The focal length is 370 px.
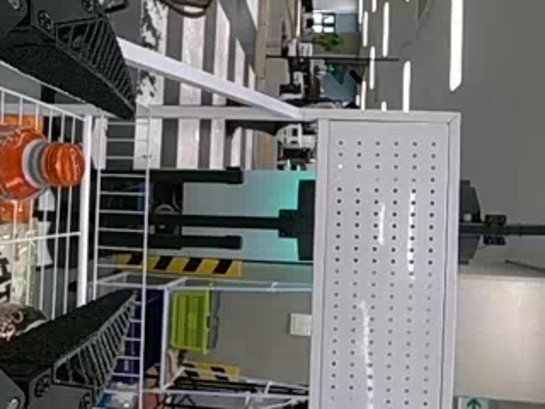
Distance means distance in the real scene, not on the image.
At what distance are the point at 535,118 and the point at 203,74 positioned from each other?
283.1 cm

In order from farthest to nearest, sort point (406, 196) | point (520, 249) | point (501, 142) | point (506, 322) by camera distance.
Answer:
1. point (501, 142)
2. point (520, 249)
3. point (506, 322)
4. point (406, 196)

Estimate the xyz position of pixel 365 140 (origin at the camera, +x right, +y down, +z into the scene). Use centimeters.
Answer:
(12.7, -8.7, 50.2)

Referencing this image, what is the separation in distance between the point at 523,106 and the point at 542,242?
1.036 metres

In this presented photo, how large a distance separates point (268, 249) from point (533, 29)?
2503mm

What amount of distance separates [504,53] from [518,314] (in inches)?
85.79

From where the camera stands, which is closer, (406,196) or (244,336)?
(406,196)

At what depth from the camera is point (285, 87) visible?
8236 mm

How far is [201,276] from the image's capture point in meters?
2.154

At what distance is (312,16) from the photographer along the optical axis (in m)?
9.163

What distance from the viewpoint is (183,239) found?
1.759m

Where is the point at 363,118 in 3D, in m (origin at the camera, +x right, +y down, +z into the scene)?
(0.125, -0.118, 0.501)

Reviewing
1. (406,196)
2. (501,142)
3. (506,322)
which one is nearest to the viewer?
(406,196)

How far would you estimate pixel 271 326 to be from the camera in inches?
85.40

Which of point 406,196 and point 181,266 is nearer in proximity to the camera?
point 406,196

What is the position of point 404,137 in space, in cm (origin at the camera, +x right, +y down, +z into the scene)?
(17.9, -9.1, 49.6)

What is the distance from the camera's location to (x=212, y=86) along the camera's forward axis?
1.294 feet

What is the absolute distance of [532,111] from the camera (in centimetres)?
251.6

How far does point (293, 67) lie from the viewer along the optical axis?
8585 millimetres

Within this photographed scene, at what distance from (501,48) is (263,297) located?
9.400 feet

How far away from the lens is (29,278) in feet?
1.759

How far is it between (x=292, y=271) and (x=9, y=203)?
1.770 meters

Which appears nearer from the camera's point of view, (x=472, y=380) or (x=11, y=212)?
(x=11, y=212)
